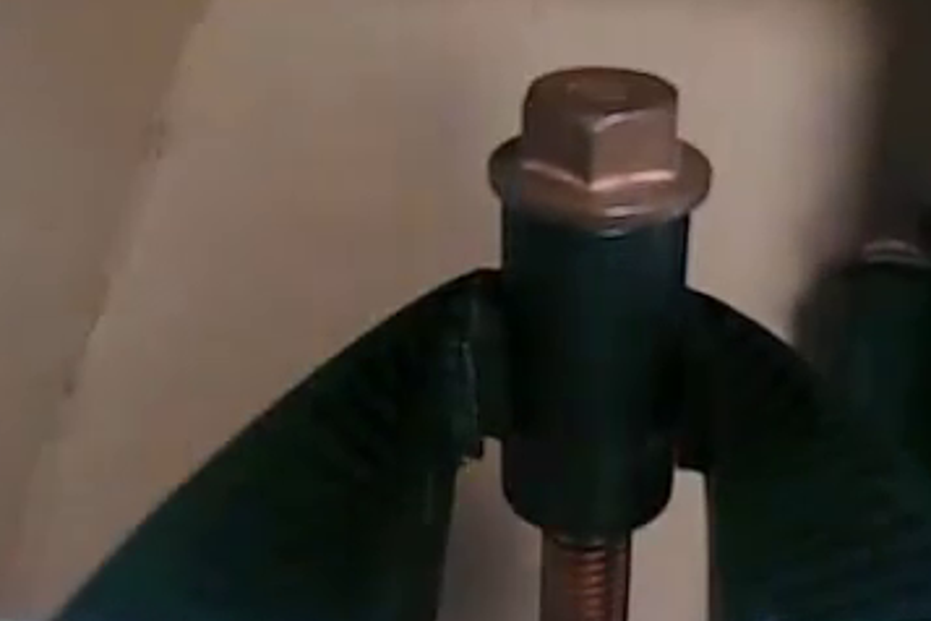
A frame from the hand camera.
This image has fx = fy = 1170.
Question: Jaw opening for the black sleeve @ [585, 371]? Tell me briefly.
Answer: The true width of the black sleeve @ [585, 371] is 1.9 cm.

Question: Find the depth of the open cardboard box @ [162, 176]. Use a full sentence.
Answer: The open cardboard box @ [162, 176] has a depth from the camera of 20.9 cm.

Question: Estimate the distance from the camera to the black sleeve @ [585, 371]. Use a full sentence.
Answer: The distance between the lens and the black sleeve @ [585, 371] is 12.1 cm.

Question: What is the distance between the camera and the copper bolt @ [601, 160]? Use a full sentence.
Answer: The range from the camera to the copper bolt @ [601, 160] is 11.4 cm.

Question: Let me check the distance from the open cardboard box @ [162, 176] to the copper bolt @ [601, 160]. Use a full sentence.
Answer: The 3D distance between the open cardboard box @ [162, 176] and the copper bolt @ [601, 160] comes to 12.5 cm.

